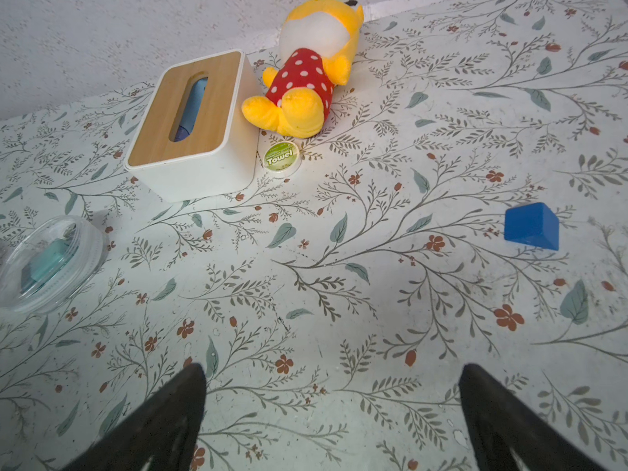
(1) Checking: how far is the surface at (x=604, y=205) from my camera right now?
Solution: 8.2in
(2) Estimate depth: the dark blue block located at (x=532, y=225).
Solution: 8.0in
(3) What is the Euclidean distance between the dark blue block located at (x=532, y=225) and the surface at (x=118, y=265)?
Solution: 16.7in
